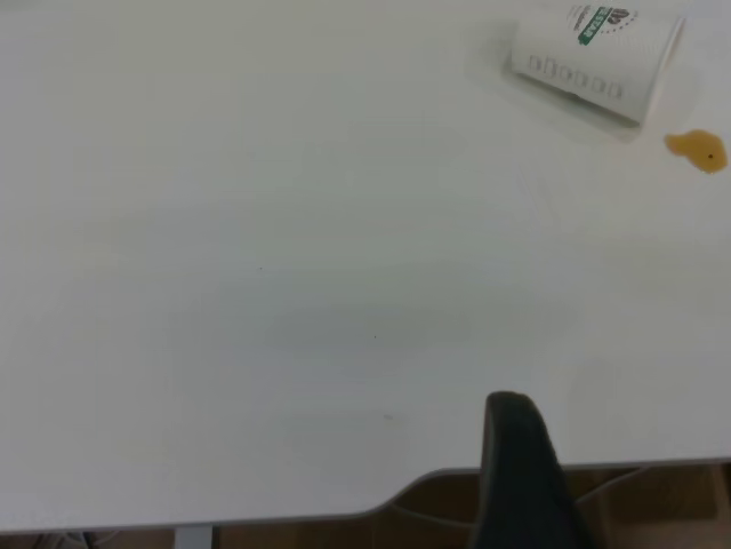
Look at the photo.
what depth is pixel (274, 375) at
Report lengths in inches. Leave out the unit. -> 19.5
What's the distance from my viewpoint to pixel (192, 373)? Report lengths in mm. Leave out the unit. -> 494
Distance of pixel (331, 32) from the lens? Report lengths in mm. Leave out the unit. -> 640
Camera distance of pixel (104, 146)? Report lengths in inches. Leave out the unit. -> 22.8
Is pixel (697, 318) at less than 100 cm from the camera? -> yes
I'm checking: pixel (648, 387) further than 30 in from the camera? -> no
